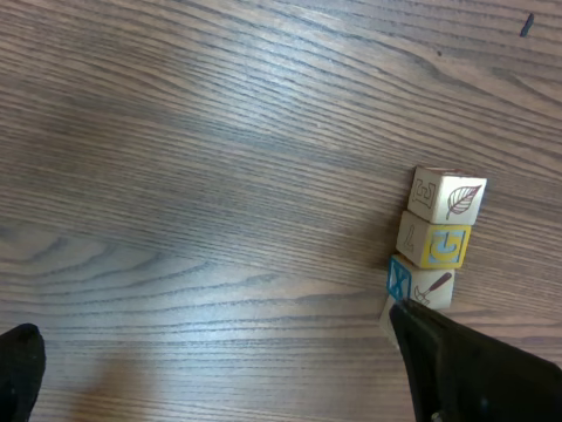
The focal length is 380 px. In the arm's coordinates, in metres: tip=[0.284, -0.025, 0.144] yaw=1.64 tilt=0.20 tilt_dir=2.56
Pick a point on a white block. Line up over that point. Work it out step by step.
White block: at (446, 195)
Going straight down, the gripper lands at: (205, 192)
Error right in the picture: about 0.144 m
Error up in the picture: about 0.004 m
Picture right, in the arm's axes = (cos(yaw), sin(yaw)) = (cos(1.64), sin(1.64)) = (-0.069, 0.998)
Picture up, in the arm's axes = (-sin(yaw), cos(yaw)) = (-0.998, -0.069)
Move = error right * picture right + error up * picture up = 0.144 * (-0.069, 0.998) + 0.004 * (-0.998, -0.069) = (-0.014, 0.143) m
New position = tip + move = (0.284, -0.025) + (-0.014, 0.143) = (0.270, 0.118) m
Length of the move = sqrt((-0.014)^2 + 0.143^2) = 0.144 m
Lined up before the move (within 0.02 m)? 0.144 >= 0.02, so no
